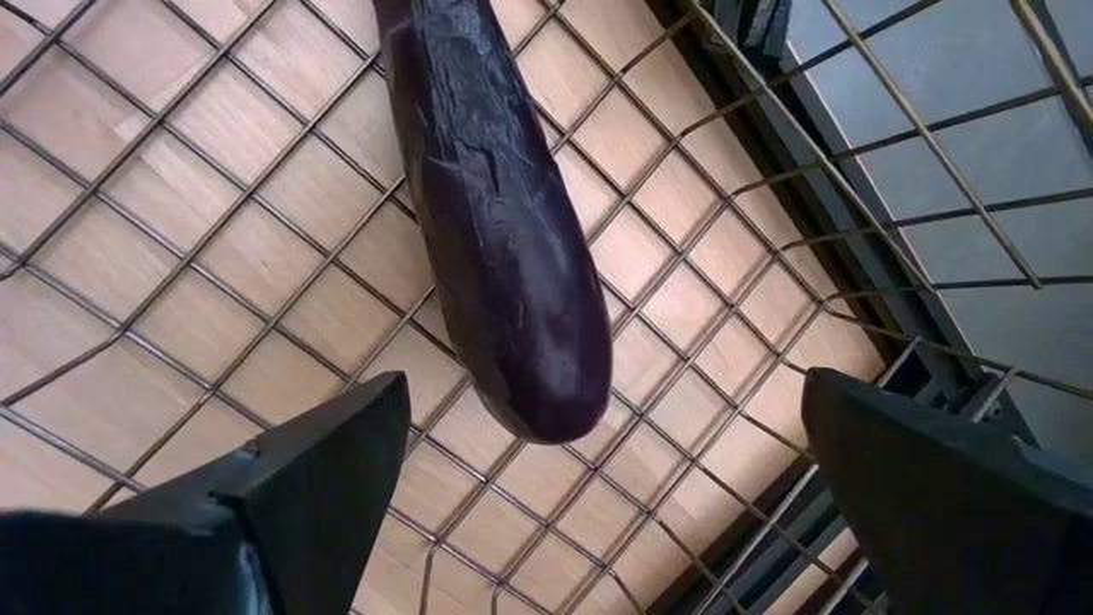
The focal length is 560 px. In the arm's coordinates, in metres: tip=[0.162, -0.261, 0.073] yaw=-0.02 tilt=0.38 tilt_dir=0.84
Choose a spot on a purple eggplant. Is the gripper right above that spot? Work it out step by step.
Purple eggplant: pixel (504, 240)
Spot straight below the gripper: (547, 370)
Error right in the picture: about -0.011 m
Error up in the picture: about 0.033 m
Picture right, in the arm's axes = (cos(yaw), sin(yaw)) = (cos(-0.02), sin(-0.02)) = (1.000, -0.020)
Picture up, in the arm's axes = (-sin(yaw), cos(yaw)) = (0.020, 1.000)
Move = error right * picture right + error up * picture up = -0.011 * (1.000, -0.020) + 0.033 * (0.020, 1.000) = (-0.010, 0.033) m
Goal = tip + move = (0.162, -0.261) + (-0.010, 0.033) = (0.152, -0.228) m
Distance to move = sqrt((-0.010)^2 + 0.033^2) = 0.034 m
Lined up (within 0.02 m)? 0.034 >= 0.02, so no
